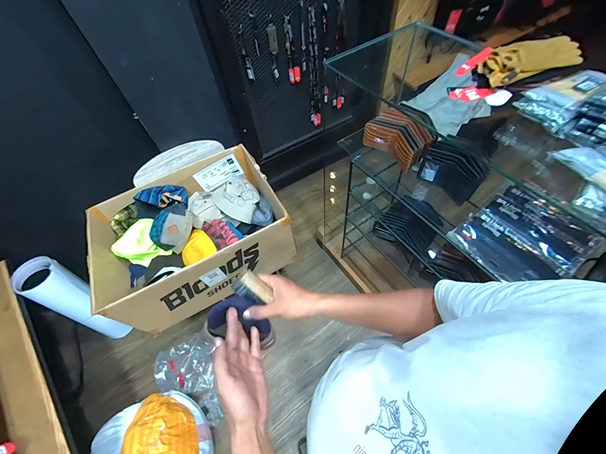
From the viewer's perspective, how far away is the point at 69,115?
3.388ft

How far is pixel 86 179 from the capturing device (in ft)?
3.867

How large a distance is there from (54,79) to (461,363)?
1424mm

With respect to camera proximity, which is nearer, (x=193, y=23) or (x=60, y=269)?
(x=193, y=23)

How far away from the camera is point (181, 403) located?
3.865ft

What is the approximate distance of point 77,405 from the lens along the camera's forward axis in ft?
4.246

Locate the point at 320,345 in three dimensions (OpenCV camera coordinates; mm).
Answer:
(93, 637, 1417)

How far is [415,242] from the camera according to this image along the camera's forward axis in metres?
1.069

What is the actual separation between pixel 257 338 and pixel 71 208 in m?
1.262

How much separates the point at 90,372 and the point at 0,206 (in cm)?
91.1

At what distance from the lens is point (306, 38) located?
1.373 metres

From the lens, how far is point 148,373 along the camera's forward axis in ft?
4.584

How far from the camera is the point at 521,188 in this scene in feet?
2.635

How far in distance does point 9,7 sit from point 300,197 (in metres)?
1.573

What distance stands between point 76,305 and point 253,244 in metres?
0.936

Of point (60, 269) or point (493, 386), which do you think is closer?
point (493, 386)

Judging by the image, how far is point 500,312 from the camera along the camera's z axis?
28.1 centimetres

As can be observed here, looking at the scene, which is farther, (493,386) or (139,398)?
(139,398)

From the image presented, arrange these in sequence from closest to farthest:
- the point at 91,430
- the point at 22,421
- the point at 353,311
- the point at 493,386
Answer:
1. the point at 493,386
2. the point at 353,311
3. the point at 22,421
4. the point at 91,430

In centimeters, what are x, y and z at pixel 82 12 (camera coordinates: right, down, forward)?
(-62.6, -61.1, 75.1)

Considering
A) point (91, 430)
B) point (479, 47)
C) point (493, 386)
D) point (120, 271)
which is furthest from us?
point (479, 47)

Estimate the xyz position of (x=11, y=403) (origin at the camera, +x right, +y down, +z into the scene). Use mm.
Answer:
(-911, 552, 825)

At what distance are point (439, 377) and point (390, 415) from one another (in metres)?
0.075
